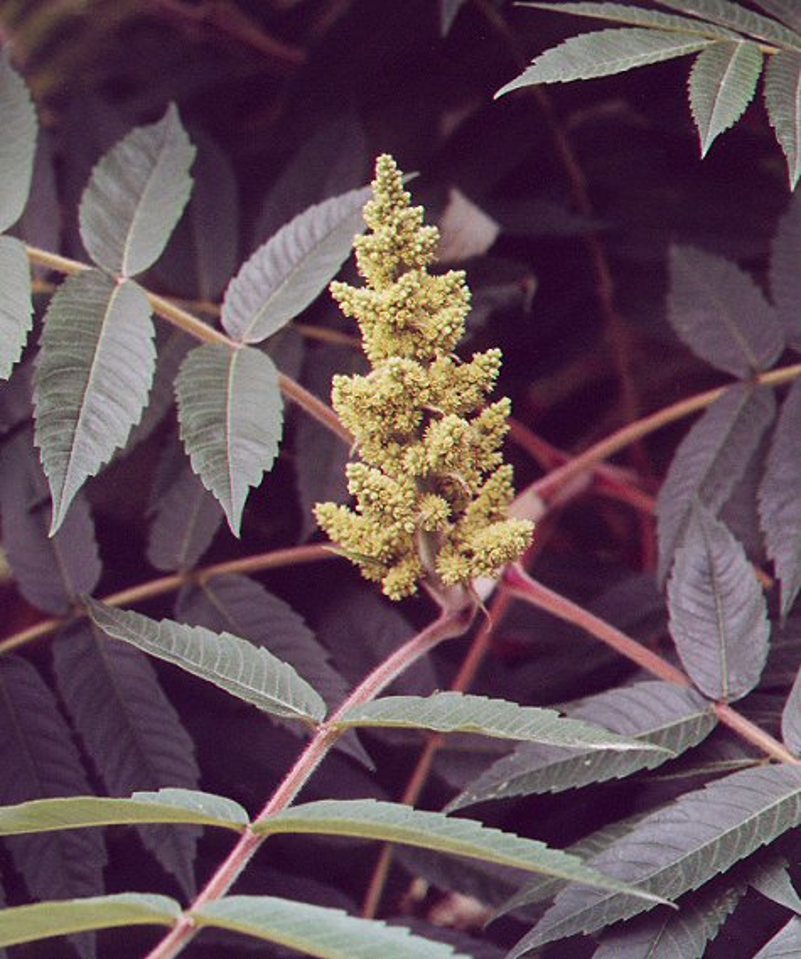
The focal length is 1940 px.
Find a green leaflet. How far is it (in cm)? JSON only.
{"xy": [432, 836], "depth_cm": 46.4}
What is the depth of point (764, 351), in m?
0.693
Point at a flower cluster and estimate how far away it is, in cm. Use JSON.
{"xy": [417, 415], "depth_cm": 54.5}
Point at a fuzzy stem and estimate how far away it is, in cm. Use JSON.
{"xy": [309, 766], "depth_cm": 52.5}
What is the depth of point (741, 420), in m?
0.675
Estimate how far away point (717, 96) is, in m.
0.571
